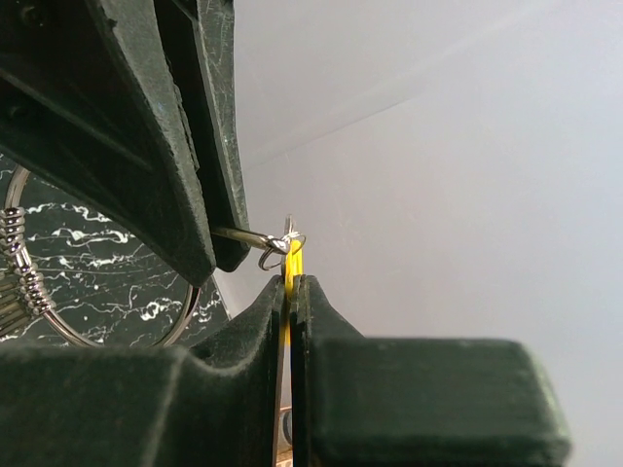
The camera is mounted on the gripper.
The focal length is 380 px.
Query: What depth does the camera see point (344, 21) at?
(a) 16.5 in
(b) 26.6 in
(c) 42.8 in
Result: b
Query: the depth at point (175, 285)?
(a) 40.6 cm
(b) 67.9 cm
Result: b
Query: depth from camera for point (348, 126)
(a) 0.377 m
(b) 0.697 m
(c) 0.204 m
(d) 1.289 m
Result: b
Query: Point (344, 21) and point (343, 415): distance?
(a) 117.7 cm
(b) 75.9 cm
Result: b
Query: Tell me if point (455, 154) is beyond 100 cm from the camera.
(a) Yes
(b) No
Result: b
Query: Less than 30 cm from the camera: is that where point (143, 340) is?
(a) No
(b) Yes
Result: a
